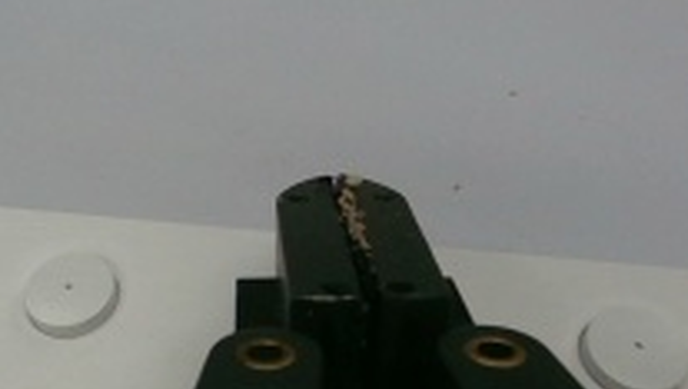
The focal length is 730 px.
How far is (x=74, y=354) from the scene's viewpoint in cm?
10.4

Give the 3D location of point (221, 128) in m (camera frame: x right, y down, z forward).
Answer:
(-0.033, -0.017, 0.190)

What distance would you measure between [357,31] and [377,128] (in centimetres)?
4.5

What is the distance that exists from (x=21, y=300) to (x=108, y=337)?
0.66 inches

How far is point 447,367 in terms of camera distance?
7.1cm

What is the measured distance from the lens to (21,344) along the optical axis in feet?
0.343

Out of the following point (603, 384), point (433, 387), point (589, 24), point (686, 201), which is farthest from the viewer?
point (589, 24)

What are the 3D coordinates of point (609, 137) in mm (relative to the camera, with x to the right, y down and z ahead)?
(66, -14, 190)

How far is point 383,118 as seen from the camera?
194 millimetres

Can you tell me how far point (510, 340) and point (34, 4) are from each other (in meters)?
0.213

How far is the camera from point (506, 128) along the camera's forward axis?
19.2 cm

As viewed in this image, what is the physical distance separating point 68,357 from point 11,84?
0.127 meters

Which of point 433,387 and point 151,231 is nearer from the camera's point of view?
point 433,387

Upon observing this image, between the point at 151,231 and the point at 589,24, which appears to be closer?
the point at 151,231

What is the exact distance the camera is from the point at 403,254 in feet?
0.289

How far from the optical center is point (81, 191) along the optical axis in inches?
6.78

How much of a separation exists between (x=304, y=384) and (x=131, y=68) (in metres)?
0.162

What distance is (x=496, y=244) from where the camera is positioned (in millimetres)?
164

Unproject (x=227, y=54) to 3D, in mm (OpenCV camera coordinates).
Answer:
(-35, -41, 214)

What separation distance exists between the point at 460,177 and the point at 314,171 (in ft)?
0.116

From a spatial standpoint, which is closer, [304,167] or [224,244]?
[224,244]

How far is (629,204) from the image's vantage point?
0.174 meters

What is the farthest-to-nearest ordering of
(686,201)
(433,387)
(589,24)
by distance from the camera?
1. (589,24)
2. (686,201)
3. (433,387)
